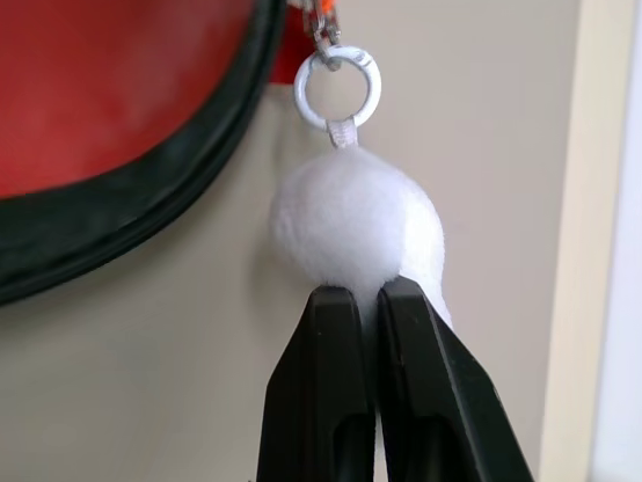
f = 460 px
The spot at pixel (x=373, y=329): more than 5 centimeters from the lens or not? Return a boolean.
true
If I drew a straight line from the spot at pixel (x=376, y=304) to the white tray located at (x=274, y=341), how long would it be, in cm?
no white tray visible
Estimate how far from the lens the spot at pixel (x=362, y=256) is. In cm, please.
8.6 centimeters
